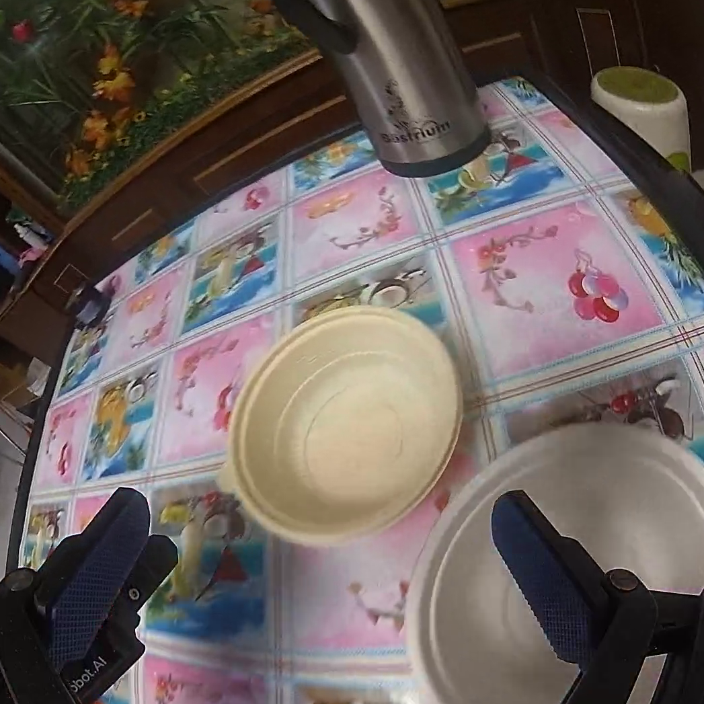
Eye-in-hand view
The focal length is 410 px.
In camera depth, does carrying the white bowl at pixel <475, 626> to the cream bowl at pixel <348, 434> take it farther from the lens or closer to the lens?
farther
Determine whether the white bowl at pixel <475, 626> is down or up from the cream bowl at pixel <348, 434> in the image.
down
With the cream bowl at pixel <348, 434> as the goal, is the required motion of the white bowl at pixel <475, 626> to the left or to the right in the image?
left
